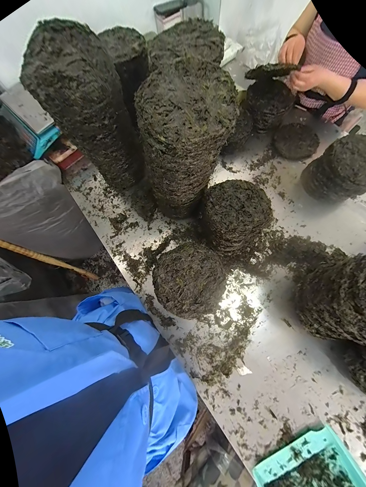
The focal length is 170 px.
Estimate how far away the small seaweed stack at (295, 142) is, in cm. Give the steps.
Edge pixels: (272, 142), (319, 142)
Physical size ~ 21.4 cm
Apparent size = 319 - 272 = 47 px
Distance = focal length * physical size / apparent size = 170 * 21.4 / 47 = 77.4 cm
